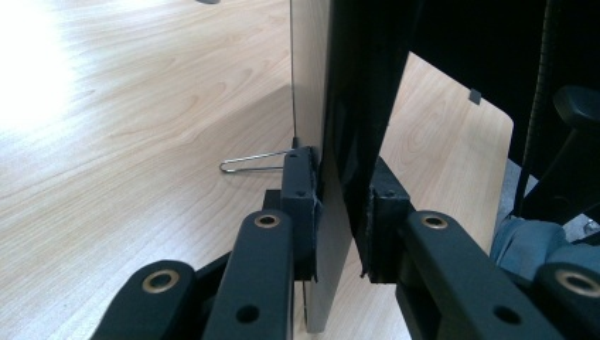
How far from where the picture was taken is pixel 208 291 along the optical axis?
68 mm

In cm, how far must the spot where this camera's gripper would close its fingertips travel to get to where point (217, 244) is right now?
16.1

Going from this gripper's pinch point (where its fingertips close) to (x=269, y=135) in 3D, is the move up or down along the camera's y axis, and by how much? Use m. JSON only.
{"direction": "up", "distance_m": 0.039}

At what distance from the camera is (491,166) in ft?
1.421

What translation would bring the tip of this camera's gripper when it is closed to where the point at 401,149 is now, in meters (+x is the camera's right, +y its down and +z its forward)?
(0.118, -0.028, 0.278)

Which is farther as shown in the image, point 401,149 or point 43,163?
point 401,149

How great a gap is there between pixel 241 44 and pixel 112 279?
328 mm

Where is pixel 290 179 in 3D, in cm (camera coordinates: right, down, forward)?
(-0.3, 0.3, 9.0)

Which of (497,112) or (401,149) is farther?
(497,112)

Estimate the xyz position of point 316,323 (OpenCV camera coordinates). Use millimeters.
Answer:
(10, 96, 192)

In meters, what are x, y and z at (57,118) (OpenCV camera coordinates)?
(-0.210, -0.045, 0.264)

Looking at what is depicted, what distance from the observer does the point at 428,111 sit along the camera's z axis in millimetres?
468

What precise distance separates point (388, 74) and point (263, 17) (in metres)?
0.485

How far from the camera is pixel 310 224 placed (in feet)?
0.264

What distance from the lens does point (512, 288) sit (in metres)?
0.053

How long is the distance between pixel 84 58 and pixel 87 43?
0.090 ft

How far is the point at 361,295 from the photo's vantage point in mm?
254

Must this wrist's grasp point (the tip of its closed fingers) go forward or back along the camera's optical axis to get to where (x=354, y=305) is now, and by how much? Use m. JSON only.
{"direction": "forward", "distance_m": 0.136}

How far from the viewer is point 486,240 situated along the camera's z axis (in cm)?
34.0

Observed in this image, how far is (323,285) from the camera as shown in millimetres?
133

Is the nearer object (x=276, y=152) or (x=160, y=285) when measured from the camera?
(x=160, y=285)

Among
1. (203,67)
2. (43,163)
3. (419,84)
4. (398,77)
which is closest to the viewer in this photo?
(398,77)

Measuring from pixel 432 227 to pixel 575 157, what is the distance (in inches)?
18.58

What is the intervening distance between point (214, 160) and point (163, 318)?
247 millimetres

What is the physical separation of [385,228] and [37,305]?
21.9 cm

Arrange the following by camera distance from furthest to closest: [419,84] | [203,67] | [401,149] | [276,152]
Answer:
[419,84] → [401,149] → [203,67] → [276,152]

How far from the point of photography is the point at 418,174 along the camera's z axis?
0.370m
